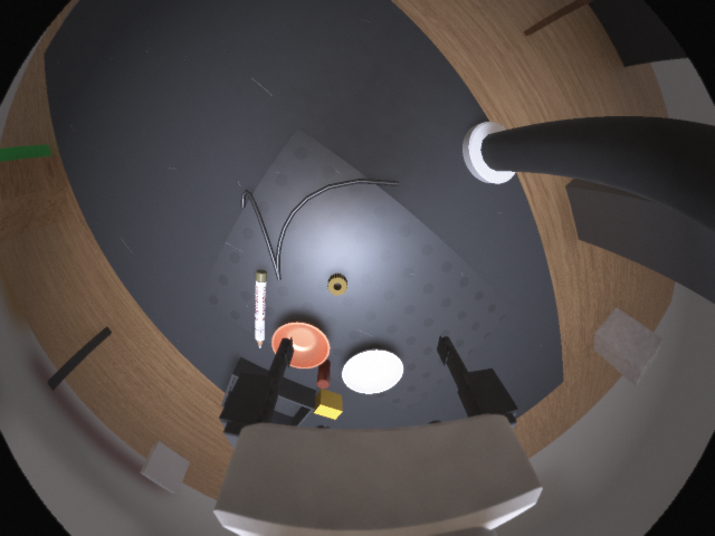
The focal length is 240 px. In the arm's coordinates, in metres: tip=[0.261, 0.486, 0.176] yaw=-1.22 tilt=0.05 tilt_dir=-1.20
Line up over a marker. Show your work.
Marker: at (260, 306)
Going straight down, the gripper lands at: (351, 249)
Offset right in the picture ≈ -0.130 m
Offset up in the picture ≈ -0.077 m
Picture right, in the arm's axes = (cos(yaw), sin(yaw)) = (cos(-1.22), sin(-1.22)) = (0.344, -0.939)
Picture up, in the arm's axes = (-sin(yaw), cos(yaw)) = (0.939, 0.344)
Move = offset right · picture right + offset up · picture up = -0.130 · (0.344, -0.939) + (-0.077) · (0.939, 0.344) = (-0.117, 0.096) m
Goal = tip + move = (0.261, 0.486) + (-0.117, 0.096) = (0.144, 0.582) m
Distance to move = √((-0.117)² + 0.096²) = 0.151 m
Lined up to begin with (within 0.02 m)? 0.151 ≥ 0.02, so no
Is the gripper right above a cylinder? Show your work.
Cylinder: at (324, 374)
Going straight down, the gripper lands at: (351, 249)
Offset right in the picture ≈ -0.043 m
Offset up in the picture ≈ -0.184 m
Picture right, in the arm's axes = (cos(yaw), sin(yaw)) = (cos(-1.22), sin(-1.22)) = (0.344, -0.939)
Picture up, in the arm's axes = (-sin(yaw), cos(yaw)) = (0.939, 0.344)
Move = offset right · picture right + offset up · picture up = -0.043 · (0.344, -0.939) + (-0.184) · (0.939, 0.344) = (-0.188, -0.023) m
Goal = tip + move = (0.261, 0.486) + (-0.188, -0.023) = (0.073, 0.463) m
Distance to move = √((-0.188)² + (-0.023)²) = 0.189 m
Lined up (within 0.02 m)? 0.189 ≥ 0.02, so no
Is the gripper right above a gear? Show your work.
Gear: at (337, 288)
Going straight down, the gripper lands at: (351, 249)
Offset right in the picture ≈ -0.019 m
Offset up in the picture ≈ -0.052 m
Picture right, in the arm's axes = (cos(yaw), sin(yaw)) = (cos(-1.22), sin(-1.22)) = (0.344, -0.939)
Picture up, in the arm's axes = (-sin(yaw), cos(yaw)) = (0.939, 0.344)
Move = offset right · picture right + offset up · picture up = -0.019 · (0.344, -0.939) + (-0.052) · (0.939, 0.344) = (-0.055, 0.000) m
Goal = tip + move = (0.261, 0.486) + (-0.055, 0.000) = (0.206, 0.486) m
Distance to move = √((-0.055)² + 0.000²) = 0.055 m
Lined up (within 0.02 m)? 0.055 ≥ 0.02, so no
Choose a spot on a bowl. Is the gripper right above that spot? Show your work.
Bowl: at (304, 344)
Going straight down, the gripper lands at: (351, 249)
Offset right in the picture ≈ -0.075 m
Offset up in the picture ≈ -0.152 m
Picture right, in the arm's axes = (cos(yaw), sin(yaw)) = (cos(-1.22), sin(-1.22)) = (0.344, -0.939)
Picture up, in the arm's axes = (-sin(yaw), cos(yaw)) = (0.939, 0.344)
Move = offset right · picture right + offset up · picture up = -0.075 · (0.344, -0.939) + (-0.152) · (0.939, 0.344) = (-0.169, 0.018) m
Goal = tip + move = (0.261, 0.486) + (-0.169, 0.018) = (0.092, 0.504) m
Distance to move = √((-0.169)² + 0.018²) = 0.170 m
Lined up (within 0.02 m)? 0.170 ≥ 0.02, so no
